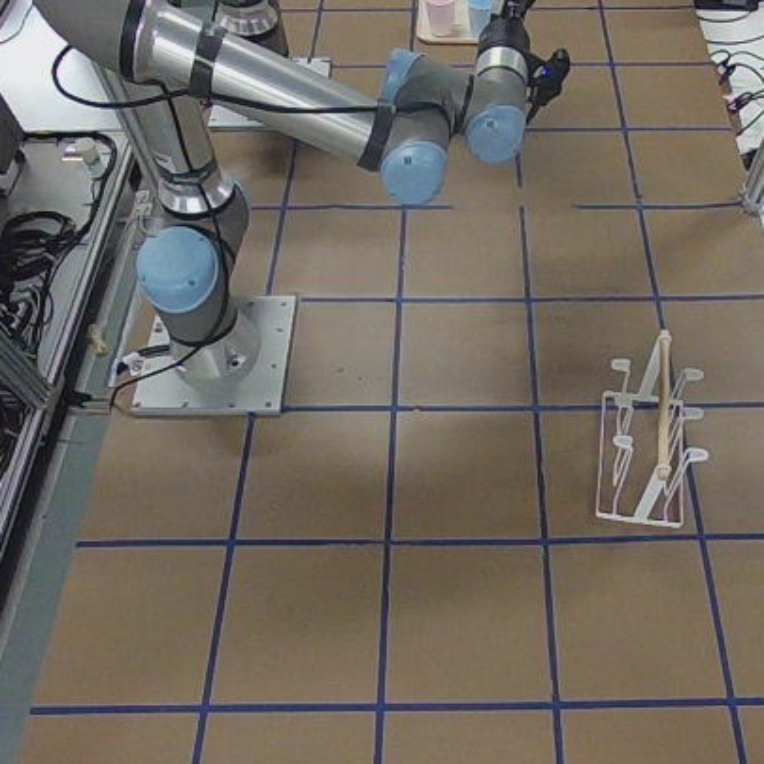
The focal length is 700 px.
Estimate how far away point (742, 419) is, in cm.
116.1
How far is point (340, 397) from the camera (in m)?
1.192
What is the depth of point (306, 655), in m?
0.980
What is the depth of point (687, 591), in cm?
102.0
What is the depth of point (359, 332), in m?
1.260
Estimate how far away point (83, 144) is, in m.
2.432
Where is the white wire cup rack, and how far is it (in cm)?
(640, 431), 115.1 cm
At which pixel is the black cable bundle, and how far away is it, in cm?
(12, 276), 215.1 cm
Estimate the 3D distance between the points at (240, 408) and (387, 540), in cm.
35.4
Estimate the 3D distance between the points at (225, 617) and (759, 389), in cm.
93.6
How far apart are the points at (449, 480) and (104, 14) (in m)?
0.727
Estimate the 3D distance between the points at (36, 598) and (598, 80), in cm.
192.0
